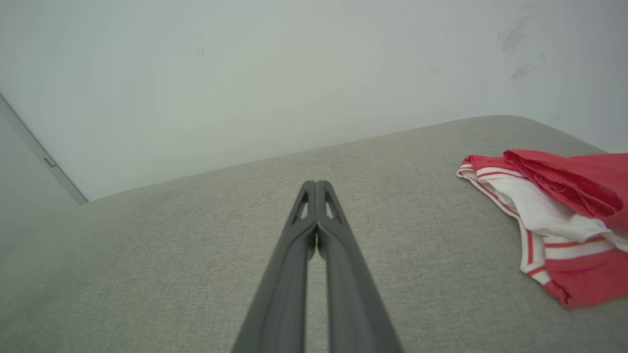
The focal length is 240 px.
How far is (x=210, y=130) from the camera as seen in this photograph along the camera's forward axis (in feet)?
2.254

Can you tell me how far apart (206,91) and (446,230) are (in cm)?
63.7

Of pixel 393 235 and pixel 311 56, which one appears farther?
pixel 311 56

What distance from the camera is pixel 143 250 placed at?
329 mm

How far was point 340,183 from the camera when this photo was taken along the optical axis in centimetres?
35.3

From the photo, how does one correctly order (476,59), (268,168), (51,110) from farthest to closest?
(51,110) → (476,59) → (268,168)

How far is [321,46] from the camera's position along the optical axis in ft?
1.849

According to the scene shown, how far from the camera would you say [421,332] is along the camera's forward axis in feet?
0.573

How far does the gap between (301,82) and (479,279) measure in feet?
1.795

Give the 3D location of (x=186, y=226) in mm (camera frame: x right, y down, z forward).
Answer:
(-186, 77, 354)

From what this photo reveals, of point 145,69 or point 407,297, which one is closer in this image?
point 407,297

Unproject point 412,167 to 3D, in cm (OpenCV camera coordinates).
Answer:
(14.5, -0.9, 34.5)

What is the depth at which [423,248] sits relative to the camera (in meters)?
0.229

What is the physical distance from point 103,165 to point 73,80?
0.272m

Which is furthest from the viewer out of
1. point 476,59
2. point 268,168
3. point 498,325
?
point 476,59

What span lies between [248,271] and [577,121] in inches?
35.59

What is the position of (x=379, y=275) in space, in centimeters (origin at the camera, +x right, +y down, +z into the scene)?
(6.1, 9.2, 21.7)

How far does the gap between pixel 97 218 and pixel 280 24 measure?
573 mm

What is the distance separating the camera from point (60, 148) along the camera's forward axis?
2.474 feet

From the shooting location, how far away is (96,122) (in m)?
0.699

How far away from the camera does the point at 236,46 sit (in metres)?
0.575

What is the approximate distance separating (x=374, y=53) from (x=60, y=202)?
110.2cm

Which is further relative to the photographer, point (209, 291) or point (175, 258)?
point (175, 258)
